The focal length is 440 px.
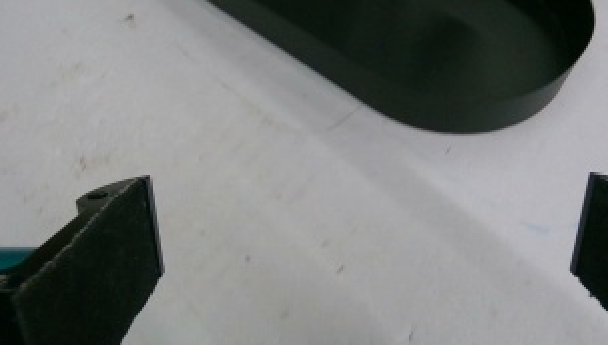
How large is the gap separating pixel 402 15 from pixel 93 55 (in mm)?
201

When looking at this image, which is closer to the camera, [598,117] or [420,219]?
[420,219]

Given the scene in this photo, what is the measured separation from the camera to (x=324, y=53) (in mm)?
243

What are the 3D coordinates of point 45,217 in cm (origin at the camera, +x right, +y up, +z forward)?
(-13.1, -2.3, 22.4)

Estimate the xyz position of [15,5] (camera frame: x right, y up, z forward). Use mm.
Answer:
(-203, 118, 311)

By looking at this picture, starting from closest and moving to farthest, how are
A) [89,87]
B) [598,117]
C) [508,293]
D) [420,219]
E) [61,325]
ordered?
[61,325], [508,293], [420,219], [598,117], [89,87]

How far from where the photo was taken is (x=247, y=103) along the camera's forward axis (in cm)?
25.4

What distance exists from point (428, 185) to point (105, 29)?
0.232 m

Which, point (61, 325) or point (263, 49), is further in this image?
point (263, 49)

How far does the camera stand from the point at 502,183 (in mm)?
220

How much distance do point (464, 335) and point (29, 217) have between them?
21.8cm

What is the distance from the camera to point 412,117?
0.232 m

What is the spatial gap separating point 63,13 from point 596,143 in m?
0.346

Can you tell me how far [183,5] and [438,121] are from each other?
19.0 centimetres

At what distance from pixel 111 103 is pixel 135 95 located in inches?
0.57

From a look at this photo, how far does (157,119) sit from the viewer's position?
0.824 ft

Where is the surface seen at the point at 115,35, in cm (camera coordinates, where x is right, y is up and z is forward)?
(-12.3, 9.0, 28.9)

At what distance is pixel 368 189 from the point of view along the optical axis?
0.730ft

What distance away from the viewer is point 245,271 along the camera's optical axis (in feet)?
0.670

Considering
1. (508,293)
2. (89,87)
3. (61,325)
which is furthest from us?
(89,87)

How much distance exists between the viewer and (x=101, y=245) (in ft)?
0.240

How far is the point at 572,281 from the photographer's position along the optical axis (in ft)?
0.637
